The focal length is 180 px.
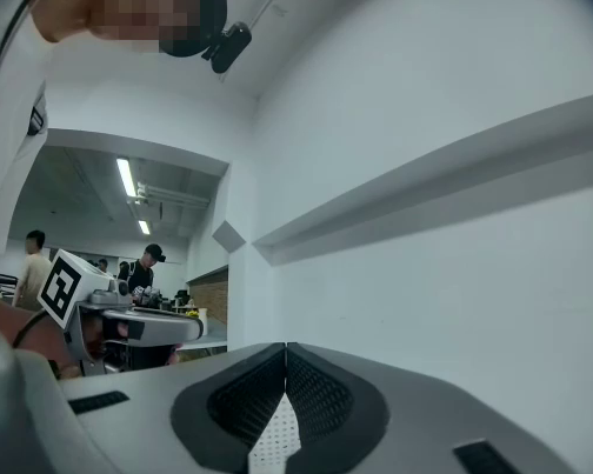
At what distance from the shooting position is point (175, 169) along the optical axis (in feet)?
9.45

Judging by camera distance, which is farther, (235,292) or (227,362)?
(235,292)

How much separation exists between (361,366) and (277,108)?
62.10 inches

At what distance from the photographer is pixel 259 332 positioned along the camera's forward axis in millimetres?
1028

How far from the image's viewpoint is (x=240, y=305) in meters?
1.09

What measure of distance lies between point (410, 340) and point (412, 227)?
36.9 cm

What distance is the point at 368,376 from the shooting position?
0.189ft

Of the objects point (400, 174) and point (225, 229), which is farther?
point (225, 229)

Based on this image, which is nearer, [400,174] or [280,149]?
[400,174]

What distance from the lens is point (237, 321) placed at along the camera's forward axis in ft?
3.62

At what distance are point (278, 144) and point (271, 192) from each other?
33.7cm

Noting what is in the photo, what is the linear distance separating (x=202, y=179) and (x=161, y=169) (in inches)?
34.80

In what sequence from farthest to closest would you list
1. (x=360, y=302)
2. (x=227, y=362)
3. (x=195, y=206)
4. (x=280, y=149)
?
(x=195, y=206), (x=280, y=149), (x=360, y=302), (x=227, y=362)

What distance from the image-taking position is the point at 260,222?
108.9 cm

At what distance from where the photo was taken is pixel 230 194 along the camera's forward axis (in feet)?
3.86

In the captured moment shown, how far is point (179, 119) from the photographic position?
1145 millimetres

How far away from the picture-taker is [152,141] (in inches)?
38.89

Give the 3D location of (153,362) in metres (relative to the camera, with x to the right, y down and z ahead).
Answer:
(-0.163, 0.141, 0.135)

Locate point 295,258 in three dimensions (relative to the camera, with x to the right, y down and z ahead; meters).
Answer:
(-0.003, 0.121, 1.002)

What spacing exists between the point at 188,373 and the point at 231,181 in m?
1.31

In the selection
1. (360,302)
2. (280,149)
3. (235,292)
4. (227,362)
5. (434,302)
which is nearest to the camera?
(227,362)

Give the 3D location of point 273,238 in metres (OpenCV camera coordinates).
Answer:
(-0.140, 0.006, 1.073)

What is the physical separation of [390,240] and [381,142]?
0.33 m
